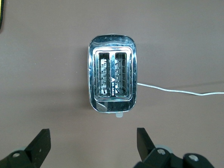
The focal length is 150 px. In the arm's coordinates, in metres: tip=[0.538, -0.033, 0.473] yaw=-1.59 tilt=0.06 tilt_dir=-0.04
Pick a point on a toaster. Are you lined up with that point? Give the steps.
Toaster: at (112, 79)
Spot straight below the gripper: (99, 90)
Gap right in the image ≈ 0.042 m
Gap up in the image ≈ 0.036 m
Image right, in the arm's axes = (cos(yaw), sin(yaw)) = (cos(-1.59), sin(-1.59)) = (-0.019, -1.000)
Image up, in the arm's axes = (-sin(yaw), cos(yaw)) = (1.000, -0.019)
Move = gap right * image right + gap up * image up = 0.042 * (-0.019, -1.000) + 0.036 * (1.000, -0.019) = (0.035, -0.043) m
New position = tip + move = (0.538, -0.033) + (0.035, -0.043) = (0.573, -0.076) m
Distance to move = sqrt(0.035^2 + (-0.043)^2) = 0.055 m
Lined up (within 0.02 m)? 0.055 >= 0.02, so no
